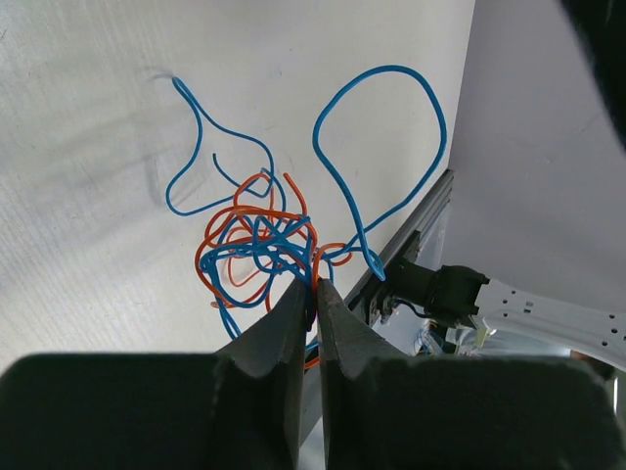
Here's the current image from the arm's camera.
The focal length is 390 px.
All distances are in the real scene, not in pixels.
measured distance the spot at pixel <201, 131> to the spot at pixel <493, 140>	0.670 m
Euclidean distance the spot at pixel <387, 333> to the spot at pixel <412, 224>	0.218 m
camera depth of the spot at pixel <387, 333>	0.734 m
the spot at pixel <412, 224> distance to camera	0.663 m
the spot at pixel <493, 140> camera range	0.733 m
